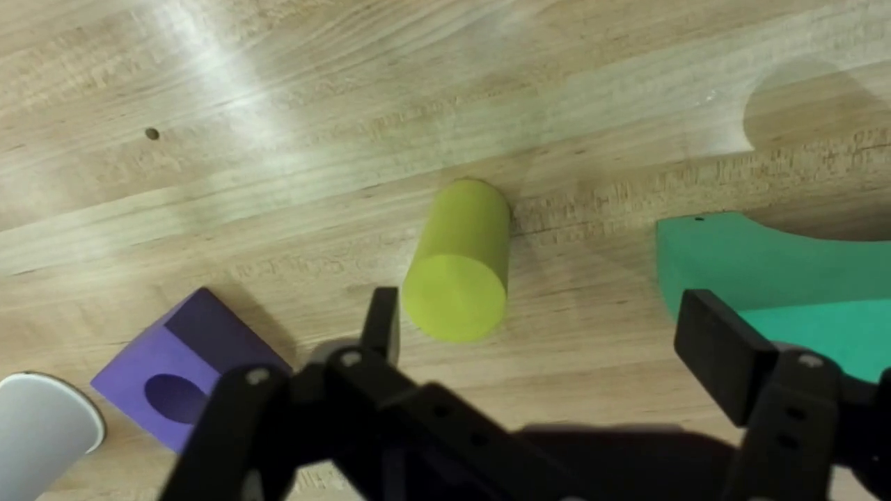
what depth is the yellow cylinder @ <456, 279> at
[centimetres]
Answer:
17.8 cm
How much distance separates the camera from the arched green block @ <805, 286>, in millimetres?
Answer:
174 mm
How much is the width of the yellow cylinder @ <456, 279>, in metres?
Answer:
0.034 m
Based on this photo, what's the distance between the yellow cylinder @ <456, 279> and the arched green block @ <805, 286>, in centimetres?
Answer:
11.9 cm
